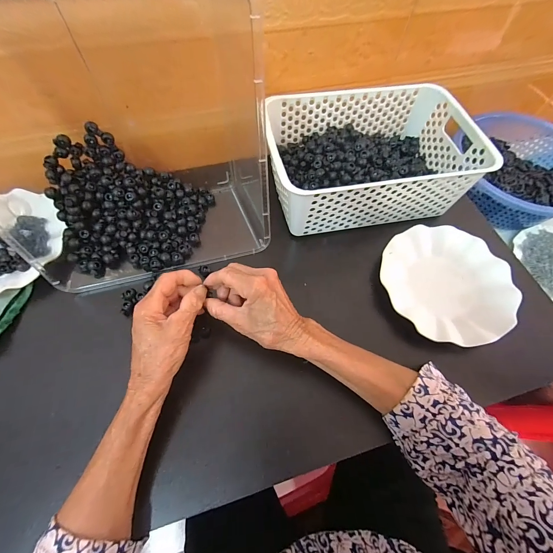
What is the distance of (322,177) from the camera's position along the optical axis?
0.428 meters

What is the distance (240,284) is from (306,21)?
0.371 metres

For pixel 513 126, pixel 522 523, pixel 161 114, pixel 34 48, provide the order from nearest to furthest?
pixel 522 523
pixel 34 48
pixel 161 114
pixel 513 126

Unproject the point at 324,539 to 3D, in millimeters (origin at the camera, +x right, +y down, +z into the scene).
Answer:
(60, 328, 351)

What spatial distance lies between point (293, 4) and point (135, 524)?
0.622 m

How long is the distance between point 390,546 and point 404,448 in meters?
0.116

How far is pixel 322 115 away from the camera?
47.4 cm

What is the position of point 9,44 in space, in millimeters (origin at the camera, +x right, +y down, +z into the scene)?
(-296, -258, 312)

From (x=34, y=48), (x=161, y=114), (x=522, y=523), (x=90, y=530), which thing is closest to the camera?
(x=522, y=523)

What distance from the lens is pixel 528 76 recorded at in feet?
2.470

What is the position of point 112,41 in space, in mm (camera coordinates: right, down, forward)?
(-201, -287, 344)

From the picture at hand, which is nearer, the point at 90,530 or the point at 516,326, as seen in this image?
the point at 90,530

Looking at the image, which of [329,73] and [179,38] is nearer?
[179,38]

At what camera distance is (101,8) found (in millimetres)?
320

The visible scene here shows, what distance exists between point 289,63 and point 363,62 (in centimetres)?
12.7

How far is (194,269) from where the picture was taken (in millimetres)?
411

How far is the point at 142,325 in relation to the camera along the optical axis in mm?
283

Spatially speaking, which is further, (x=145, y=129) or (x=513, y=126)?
(x=513, y=126)

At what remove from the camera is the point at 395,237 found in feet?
1.423

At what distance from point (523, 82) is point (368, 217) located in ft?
2.511

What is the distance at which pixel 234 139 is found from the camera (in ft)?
1.529

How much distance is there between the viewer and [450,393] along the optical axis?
0.287 metres

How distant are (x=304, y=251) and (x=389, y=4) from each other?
362 millimetres
